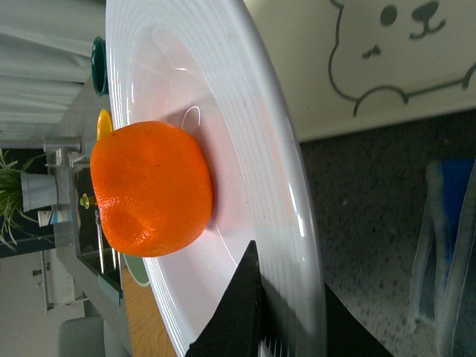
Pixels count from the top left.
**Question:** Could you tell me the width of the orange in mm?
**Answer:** 58 millimeters

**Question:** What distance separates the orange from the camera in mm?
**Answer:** 139 millimeters

